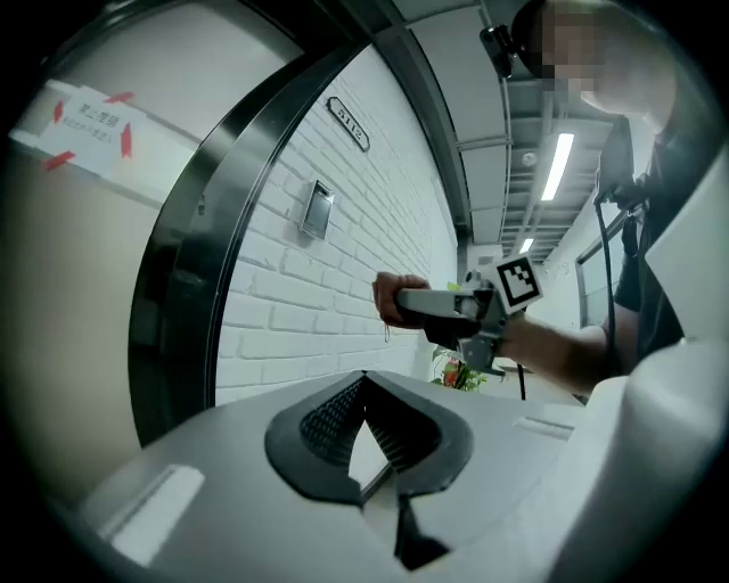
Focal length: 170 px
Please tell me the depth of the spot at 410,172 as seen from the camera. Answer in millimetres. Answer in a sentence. From the viewpoint of this photo, the spot at 410,172 is 1096 millimetres away.
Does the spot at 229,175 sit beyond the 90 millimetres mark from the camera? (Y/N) Y
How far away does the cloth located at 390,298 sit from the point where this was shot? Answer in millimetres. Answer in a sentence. Looking through the camera, the cloth located at 390,298 is about 228 millimetres away.
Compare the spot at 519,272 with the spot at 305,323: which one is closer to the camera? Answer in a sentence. Out of the spot at 519,272 and the spot at 305,323, closest to the camera is the spot at 519,272.
